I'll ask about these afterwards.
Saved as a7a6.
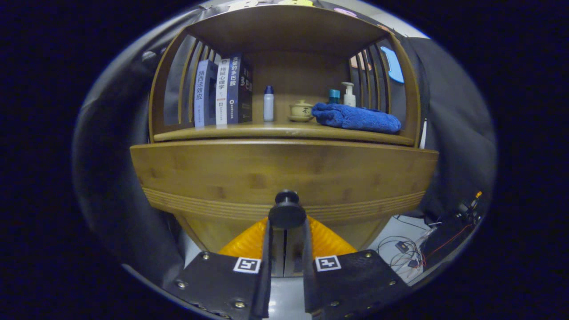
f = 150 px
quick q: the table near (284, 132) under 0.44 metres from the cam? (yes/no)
yes

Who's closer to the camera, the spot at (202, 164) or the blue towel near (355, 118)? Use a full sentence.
Out of the spot at (202, 164) and the blue towel near (355, 118), closest to the camera is the spot at (202, 164).

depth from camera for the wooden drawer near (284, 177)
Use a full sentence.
The distance between the lens and the wooden drawer near (284, 177) is 0.207 metres.

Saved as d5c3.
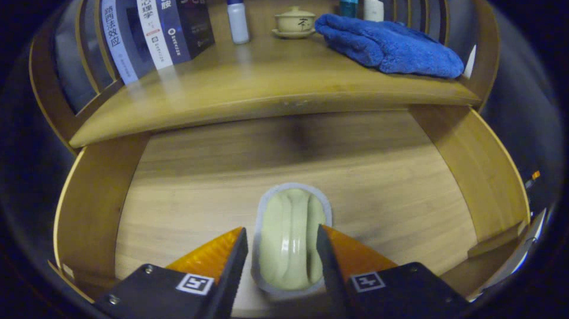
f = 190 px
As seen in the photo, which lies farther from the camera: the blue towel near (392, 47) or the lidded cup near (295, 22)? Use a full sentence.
Of the blue towel near (392, 47) and the lidded cup near (295, 22), the camera is farther from the lidded cup.

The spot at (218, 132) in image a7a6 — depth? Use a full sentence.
The depth at the spot at (218, 132) in image a7a6 is 0.205 metres.

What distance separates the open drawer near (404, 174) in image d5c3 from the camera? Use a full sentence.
The distance from the camera to the open drawer near (404, 174) in image d5c3 comes out to 0.224 metres.

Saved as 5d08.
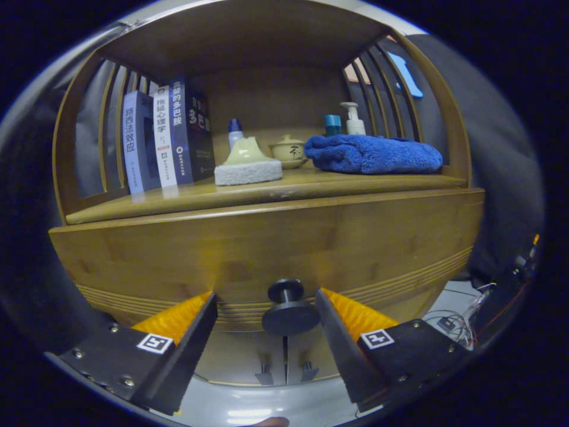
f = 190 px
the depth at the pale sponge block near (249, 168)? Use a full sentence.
Looking through the camera, the pale sponge block near (249, 168) is about 0.186 metres away.

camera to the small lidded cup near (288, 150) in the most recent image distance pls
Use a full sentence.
Seen from the camera, the small lidded cup near (288, 150) in the most recent image lies at a depth of 0.368 metres.

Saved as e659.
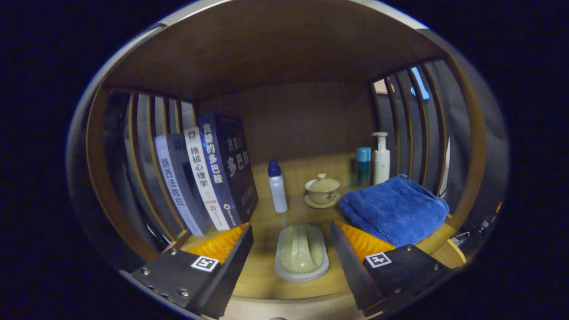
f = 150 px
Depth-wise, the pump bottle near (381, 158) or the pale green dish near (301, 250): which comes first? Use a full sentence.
The pump bottle near (381, 158) and the pale green dish near (301, 250) differ in depth, and the closer of them is the pale green dish.

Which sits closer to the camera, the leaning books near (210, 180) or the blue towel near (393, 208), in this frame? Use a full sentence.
In this photo, of the leaning books near (210, 180) and the blue towel near (393, 208), the one closer to the camera is the blue towel.

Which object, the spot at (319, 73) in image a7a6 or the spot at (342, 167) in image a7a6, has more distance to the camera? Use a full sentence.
As for the spot at (319, 73) in image a7a6 and the spot at (342, 167) in image a7a6, the farther away is the spot at (319, 73) in image a7a6.

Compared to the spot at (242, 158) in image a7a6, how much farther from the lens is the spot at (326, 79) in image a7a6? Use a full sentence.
The additional distance from the camera to the spot at (326, 79) in image a7a6, beyond the spot at (242, 158) in image a7a6, is 0.274 metres.

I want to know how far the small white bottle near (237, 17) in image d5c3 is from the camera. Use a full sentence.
From where the picture was taken, the small white bottle near (237, 17) in image d5c3 is about 0.235 metres away.

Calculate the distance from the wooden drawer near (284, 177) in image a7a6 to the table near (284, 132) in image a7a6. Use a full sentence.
The estimated distance from the table near (284, 132) in image a7a6 to the wooden drawer near (284, 177) in image a7a6 is 0.075 metres.

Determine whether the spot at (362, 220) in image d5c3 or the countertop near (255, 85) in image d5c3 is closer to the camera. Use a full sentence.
Comparing the spot at (362, 220) in image d5c3 and the countertop near (255, 85) in image d5c3, the smaller distance from the camera belongs to the countertop near (255, 85) in image d5c3.

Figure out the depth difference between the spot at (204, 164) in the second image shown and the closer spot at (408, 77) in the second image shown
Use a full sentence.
Taking the spot at (408, 77) in the second image shown as the reference, the spot at (204, 164) in the second image shown is farther away by 0.072 metres.

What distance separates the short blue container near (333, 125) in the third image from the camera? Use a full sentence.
From the lens, the short blue container near (333, 125) in the third image is about 0.395 metres away.

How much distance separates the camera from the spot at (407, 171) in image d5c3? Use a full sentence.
The photo places the spot at (407, 171) in image d5c3 at a depth of 0.227 metres.

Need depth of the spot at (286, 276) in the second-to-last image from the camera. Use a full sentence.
The spot at (286, 276) in the second-to-last image lies at roughly 0.143 metres from the camera.

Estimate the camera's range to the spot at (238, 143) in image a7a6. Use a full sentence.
From the lens, the spot at (238, 143) in image a7a6 is about 0.194 metres away.

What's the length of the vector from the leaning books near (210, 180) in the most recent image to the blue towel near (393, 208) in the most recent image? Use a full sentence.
The straight-line distance between the leaning books near (210, 180) in the most recent image and the blue towel near (393, 208) in the most recent image is 0.311 metres.

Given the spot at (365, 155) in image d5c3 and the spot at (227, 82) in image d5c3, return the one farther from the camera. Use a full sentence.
Comparing the spot at (227, 82) in image d5c3 and the spot at (365, 155) in image d5c3, the more distant object is the spot at (365, 155) in image d5c3.

